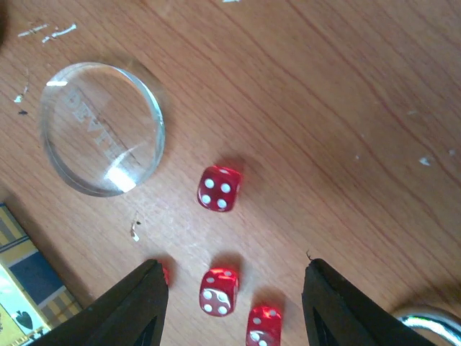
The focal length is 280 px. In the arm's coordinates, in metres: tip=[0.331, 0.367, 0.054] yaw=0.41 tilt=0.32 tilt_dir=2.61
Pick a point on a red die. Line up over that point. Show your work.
Red die: at (220, 281)
Going straight down, the gripper lands at: (250, 230)
Offset right in the picture: about -0.011 m
Offset up in the picture: about -0.021 m
Picture right, in the arm's axes = (cos(yaw), sin(yaw)) = (cos(0.41), sin(0.41)) = (0.917, 0.399)
Picture up, in the arm's axes = (-sin(yaw), cos(yaw)) = (-0.399, 0.917)
Move = offset right * picture right + offset up * picture up = -0.011 * (0.917, 0.399) + (-0.021) * (-0.399, 0.917) = (-0.002, -0.024) m
New position = tip + move = (0.331, 0.367) + (-0.002, -0.024) = (0.329, 0.343) m
Distance to move = sqrt((-0.002)^2 + (-0.024)^2) = 0.024 m
Lined up before moving (within 0.02 m)? 0.024 >= 0.02, so no
